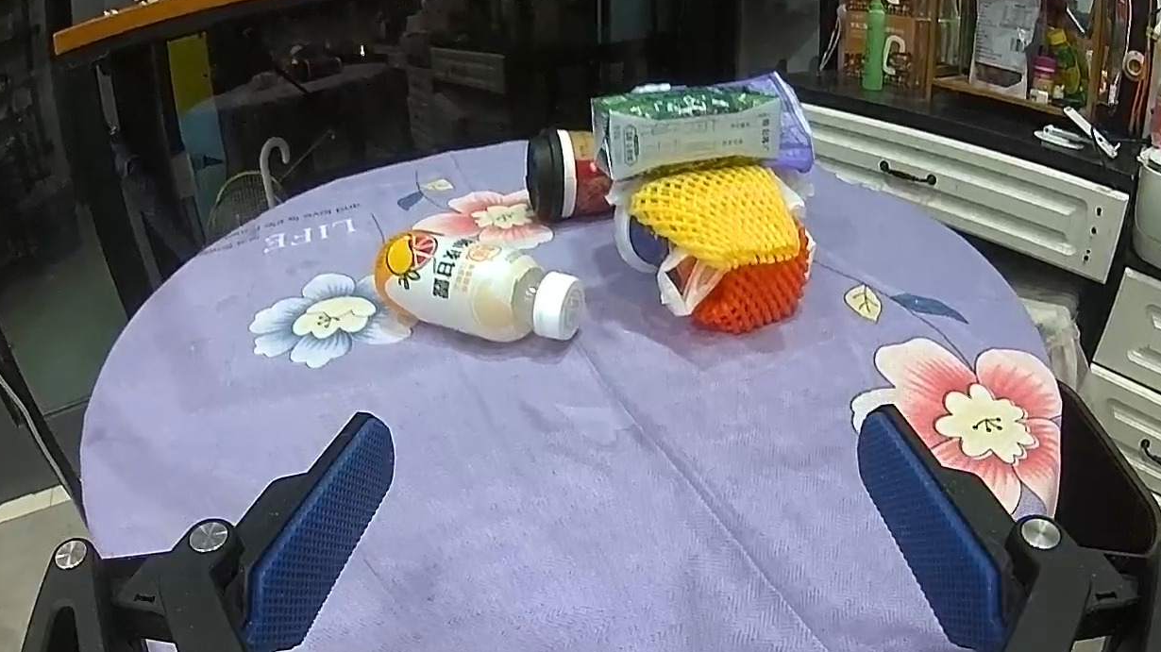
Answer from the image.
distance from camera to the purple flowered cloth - 7.9 in
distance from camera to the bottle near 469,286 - 13.4 in
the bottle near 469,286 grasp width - 2.3 in
